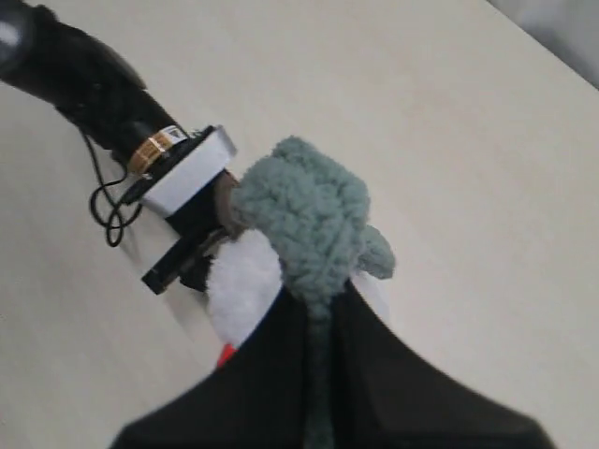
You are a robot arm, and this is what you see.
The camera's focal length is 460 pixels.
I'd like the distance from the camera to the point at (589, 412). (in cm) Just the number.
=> 40.5
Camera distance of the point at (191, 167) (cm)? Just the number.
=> 31.3
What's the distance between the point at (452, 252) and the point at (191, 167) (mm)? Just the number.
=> 277
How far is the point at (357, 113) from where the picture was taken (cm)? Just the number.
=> 51.8
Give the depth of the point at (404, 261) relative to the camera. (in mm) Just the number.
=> 457
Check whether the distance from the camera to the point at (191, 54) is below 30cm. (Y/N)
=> N.
